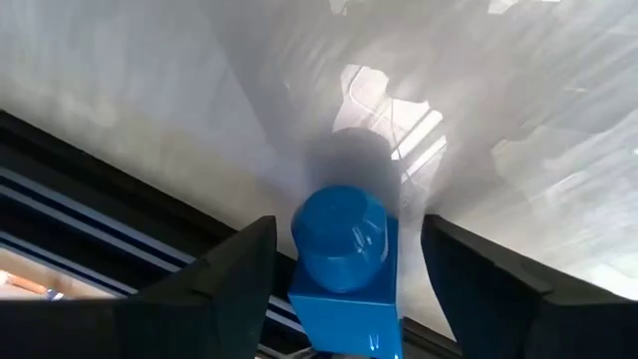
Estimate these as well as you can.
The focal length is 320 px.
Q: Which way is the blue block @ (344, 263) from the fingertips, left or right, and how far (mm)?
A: 4 to the left
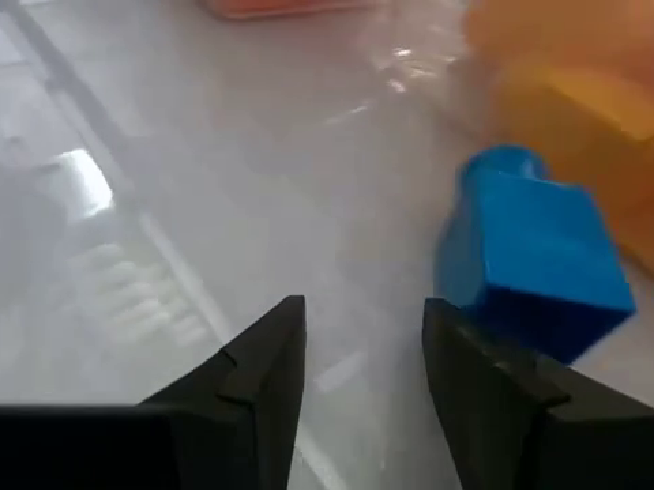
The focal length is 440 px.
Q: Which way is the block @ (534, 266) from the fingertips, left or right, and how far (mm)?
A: 33 to the right
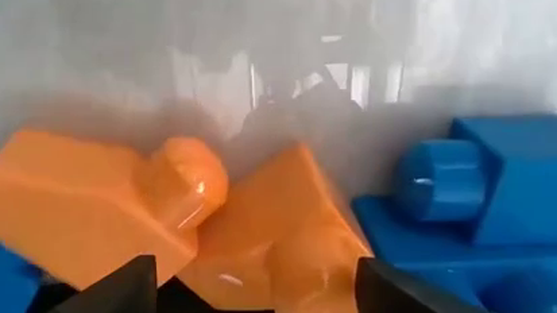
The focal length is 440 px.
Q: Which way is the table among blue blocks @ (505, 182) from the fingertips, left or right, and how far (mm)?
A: 72 to the right
